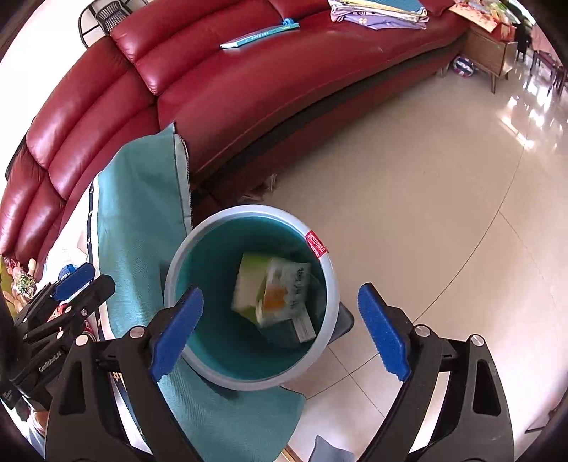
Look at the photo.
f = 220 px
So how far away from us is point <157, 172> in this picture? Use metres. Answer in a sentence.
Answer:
Along the camera's viewing axis, point <157, 172> is 0.440 metres out.
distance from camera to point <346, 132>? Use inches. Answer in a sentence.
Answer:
Measured from the camera, point <346, 132> is 32.1 inches away.
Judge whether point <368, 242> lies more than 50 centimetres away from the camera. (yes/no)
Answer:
Yes
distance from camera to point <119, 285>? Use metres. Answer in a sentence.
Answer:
Point <119, 285> sits 0.236 metres from the camera.
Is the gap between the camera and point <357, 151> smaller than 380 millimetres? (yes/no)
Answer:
No
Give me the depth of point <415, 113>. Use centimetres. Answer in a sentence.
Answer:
Point <415, 113> sits 76.1 centimetres from the camera.
